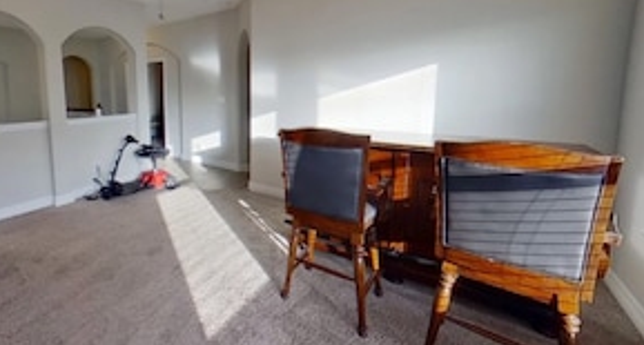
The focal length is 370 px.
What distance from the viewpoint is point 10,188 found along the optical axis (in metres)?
3.01

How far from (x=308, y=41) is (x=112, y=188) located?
9.04 ft

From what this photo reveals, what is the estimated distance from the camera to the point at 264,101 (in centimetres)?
428

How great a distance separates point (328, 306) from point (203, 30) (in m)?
4.43

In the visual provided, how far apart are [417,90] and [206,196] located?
7.98 ft

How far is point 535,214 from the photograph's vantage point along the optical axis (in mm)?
1798

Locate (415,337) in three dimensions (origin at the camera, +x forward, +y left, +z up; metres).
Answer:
(2.36, -0.35, -0.79)

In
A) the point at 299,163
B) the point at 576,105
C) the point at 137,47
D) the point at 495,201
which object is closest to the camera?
the point at 495,201

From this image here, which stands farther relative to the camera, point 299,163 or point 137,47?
point 137,47

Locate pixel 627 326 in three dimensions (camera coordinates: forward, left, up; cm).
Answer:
(282, -144, -73)

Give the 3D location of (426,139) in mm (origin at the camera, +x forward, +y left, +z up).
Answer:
(2794, -550, 275)

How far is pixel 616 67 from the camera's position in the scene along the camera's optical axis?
3228mm

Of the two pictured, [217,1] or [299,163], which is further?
[217,1]

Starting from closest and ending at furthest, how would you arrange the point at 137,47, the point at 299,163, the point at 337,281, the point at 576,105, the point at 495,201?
the point at 495,201 → the point at 299,163 → the point at 337,281 → the point at 576,105 → the point at 137,47

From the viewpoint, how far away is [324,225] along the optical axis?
2285 mm

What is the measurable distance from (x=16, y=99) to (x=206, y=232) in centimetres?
420

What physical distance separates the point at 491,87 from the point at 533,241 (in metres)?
2.02

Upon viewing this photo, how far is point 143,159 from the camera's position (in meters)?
4.59

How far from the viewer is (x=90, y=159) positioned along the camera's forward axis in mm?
3769

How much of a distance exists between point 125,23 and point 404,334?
398cm

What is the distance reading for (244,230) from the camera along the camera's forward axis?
3.41 metres

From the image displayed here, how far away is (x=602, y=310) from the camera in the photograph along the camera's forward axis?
295cm
